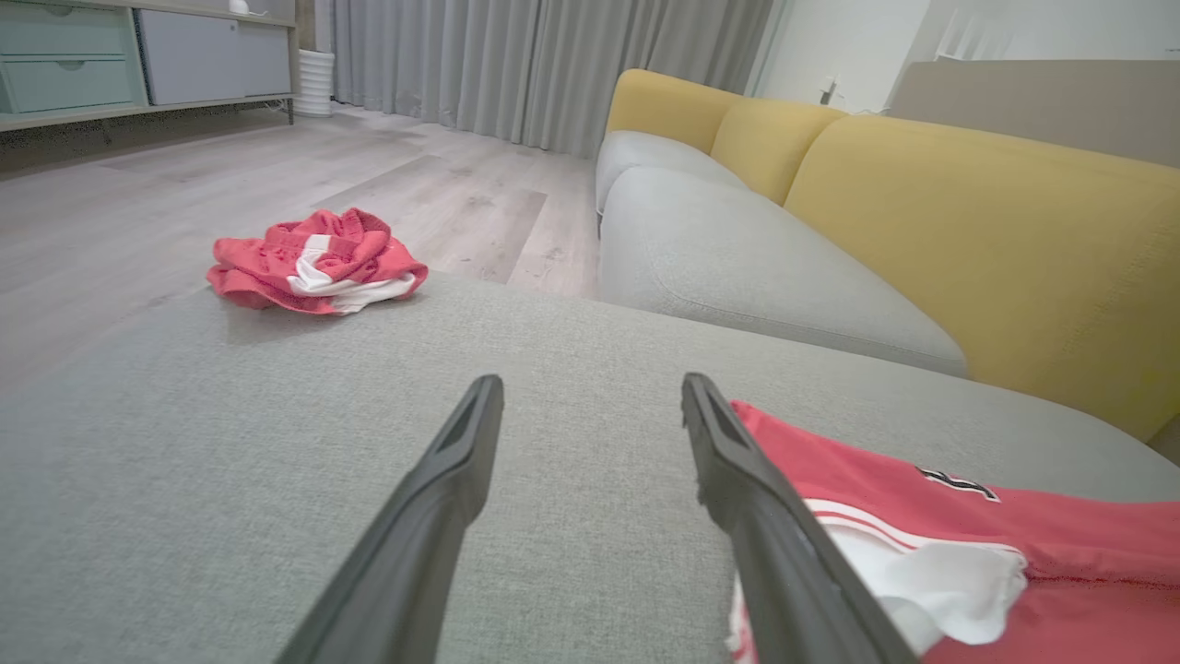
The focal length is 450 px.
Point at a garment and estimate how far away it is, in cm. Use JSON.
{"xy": [329, 264], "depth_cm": 35.1}
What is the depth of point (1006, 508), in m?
0.283
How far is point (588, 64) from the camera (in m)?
3.248
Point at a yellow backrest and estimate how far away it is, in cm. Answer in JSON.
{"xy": [1018, 231], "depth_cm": 71.7}
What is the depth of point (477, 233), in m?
1.626
